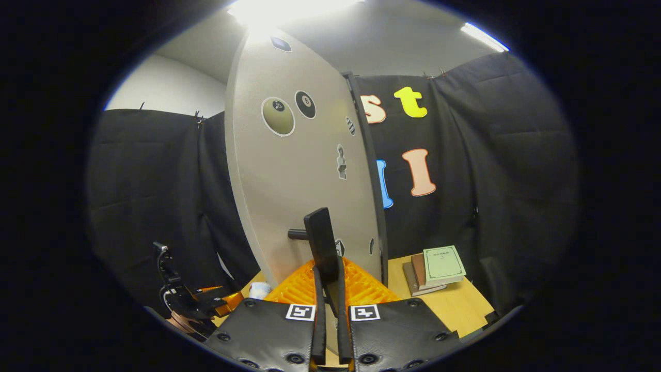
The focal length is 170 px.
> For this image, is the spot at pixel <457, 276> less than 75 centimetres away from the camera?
Yes.
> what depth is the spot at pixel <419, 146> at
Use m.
0.880 metres.
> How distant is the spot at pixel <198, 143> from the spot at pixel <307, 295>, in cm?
151.2 centimetres.
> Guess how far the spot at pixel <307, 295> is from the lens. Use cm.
7.6 centimetres.
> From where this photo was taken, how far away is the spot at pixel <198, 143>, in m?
0.987 metres.
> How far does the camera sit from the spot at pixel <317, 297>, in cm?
7.3 centimetres.
